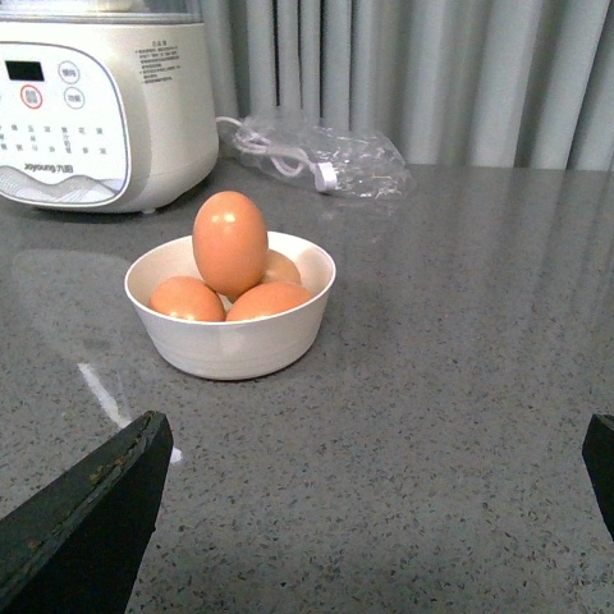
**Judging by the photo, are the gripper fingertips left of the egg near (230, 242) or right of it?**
Right.

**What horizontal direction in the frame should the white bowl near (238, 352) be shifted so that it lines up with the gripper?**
Right.

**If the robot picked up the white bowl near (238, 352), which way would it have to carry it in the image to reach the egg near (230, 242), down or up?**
Up.

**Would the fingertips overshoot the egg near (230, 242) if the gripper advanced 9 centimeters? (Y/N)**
N.

